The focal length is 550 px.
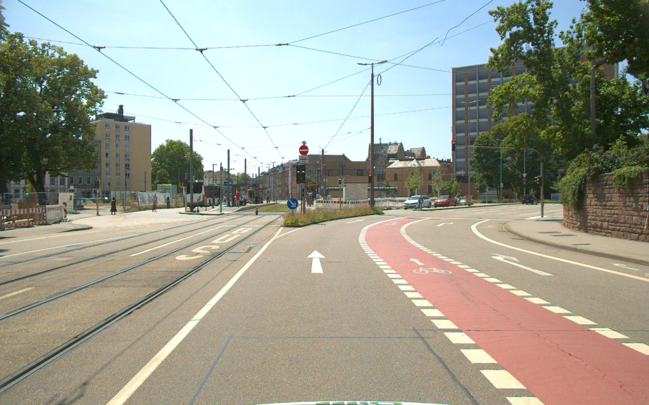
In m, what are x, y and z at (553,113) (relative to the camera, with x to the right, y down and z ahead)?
(14.88, -5.43, 36.35)

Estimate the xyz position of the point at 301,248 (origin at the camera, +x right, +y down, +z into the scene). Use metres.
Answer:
(-0.90, 1.46, 17.09)

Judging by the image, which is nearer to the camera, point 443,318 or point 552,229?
point 443,318

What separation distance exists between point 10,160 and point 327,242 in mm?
59910

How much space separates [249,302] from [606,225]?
59.7ft

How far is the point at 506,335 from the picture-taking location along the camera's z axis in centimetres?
625

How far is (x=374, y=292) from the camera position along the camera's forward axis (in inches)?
367

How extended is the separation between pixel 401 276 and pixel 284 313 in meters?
4.16

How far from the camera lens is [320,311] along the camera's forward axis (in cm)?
777

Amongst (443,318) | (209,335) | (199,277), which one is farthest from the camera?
(199,277)

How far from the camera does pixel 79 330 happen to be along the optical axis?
655 centimetres

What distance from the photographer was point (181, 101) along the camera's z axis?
80.3ft

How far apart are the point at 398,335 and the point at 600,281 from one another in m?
6.38

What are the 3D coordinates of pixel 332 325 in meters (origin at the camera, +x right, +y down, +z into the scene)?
(0.03, 1.51, 6.87)

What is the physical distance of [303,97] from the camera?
967 inches

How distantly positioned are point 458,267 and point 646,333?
6207mm

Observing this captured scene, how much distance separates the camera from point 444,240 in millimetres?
21199

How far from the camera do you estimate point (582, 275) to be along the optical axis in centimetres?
1171

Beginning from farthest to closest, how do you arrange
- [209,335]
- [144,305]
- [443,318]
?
[144,305], [443,318], [209,335]

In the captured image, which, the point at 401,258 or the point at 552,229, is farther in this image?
the point at 552,229

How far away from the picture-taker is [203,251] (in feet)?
51.6

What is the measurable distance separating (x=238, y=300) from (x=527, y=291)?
16.3 feet

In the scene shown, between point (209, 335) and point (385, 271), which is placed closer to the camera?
point (209, 335)
